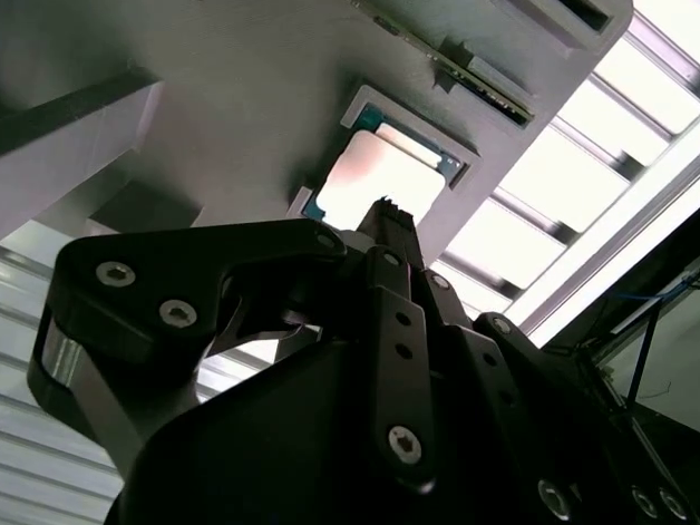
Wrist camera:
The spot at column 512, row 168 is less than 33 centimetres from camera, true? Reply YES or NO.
YES
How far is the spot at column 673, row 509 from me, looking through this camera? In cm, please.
approximately 7.9 centimetres
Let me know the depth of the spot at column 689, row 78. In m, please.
approximately 0.175 metres
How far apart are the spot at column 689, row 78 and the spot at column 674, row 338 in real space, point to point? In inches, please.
approximately 47.7 inches
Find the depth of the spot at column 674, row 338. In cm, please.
approximately 112.7 centimetres
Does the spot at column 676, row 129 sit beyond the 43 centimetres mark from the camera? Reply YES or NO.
NO
